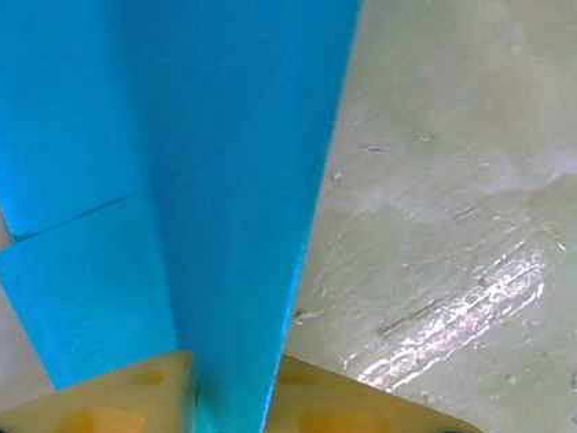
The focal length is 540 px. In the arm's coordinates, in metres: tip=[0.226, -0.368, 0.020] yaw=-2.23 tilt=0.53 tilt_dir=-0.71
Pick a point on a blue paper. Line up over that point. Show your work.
Blue paper: at (139, 10)
Going straight down, the gripper lands at: (220, 344)
Error right in the picture ≈ -0.015 m
Error up in the picture ≈ 0.059 m
Picture right, in the arm's axes = (cos(yaw), sin(yaw)) = (cos(-2.23), sin(-2.23)) = (-0.612, -0.790)
Picture up, in the arm's axes = (-sin(yaw), cos(yaw)) = (0.790, -0.612)
Move = error right × picture right + error up × picture up = -0.015 × (-0.612, -0.790) + 0.059 × (0.790, -0.612) = (0.056, -0.024) m
Target = tip + move = (0.226, -0.368) + (0.056, -0.024) = (0.282, -0.392) m
Length of the move = √(0.056² + (-0.024)²) = 0.061 m
Lined up before the move (within 0.02 m)? 0.061 ≥ 0.02, so no
